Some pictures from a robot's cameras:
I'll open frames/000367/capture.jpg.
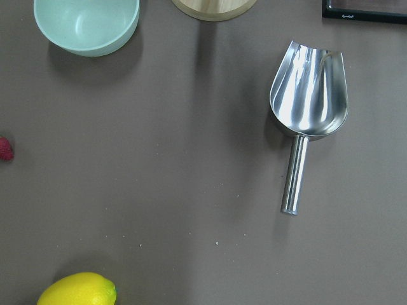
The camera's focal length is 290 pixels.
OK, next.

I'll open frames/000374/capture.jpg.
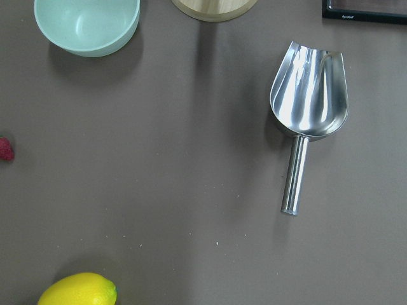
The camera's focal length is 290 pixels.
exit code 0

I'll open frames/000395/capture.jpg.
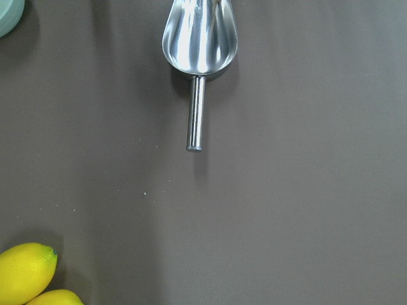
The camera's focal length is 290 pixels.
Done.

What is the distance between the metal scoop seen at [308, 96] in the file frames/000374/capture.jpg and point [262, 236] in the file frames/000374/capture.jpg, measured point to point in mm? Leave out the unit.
190
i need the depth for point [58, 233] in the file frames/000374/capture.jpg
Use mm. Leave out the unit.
379
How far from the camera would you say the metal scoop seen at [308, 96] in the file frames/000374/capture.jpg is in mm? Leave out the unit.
382
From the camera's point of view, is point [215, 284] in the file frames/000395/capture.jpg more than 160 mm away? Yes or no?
Yes.
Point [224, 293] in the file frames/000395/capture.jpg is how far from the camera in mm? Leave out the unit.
387
